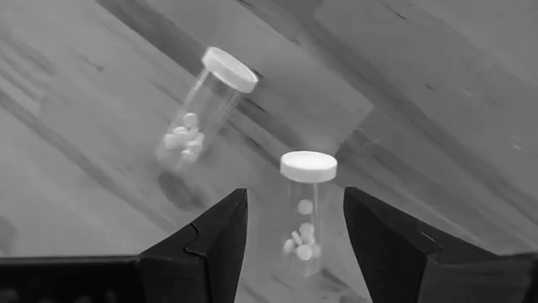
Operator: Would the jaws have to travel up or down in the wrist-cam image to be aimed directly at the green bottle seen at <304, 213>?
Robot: down
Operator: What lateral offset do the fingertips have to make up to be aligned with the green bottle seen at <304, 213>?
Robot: 0.5 centimeters to the right
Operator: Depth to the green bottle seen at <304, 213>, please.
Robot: about 14.3 centimeters
